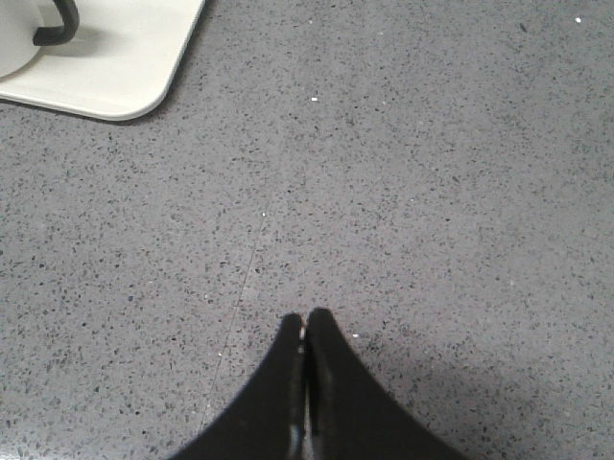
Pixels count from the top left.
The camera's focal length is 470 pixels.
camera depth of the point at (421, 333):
28 cm.
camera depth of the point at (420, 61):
38 cm.
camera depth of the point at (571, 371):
28 cm.
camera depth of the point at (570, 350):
28 cm.
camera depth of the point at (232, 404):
8 cm.
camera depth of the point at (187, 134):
33 cm.
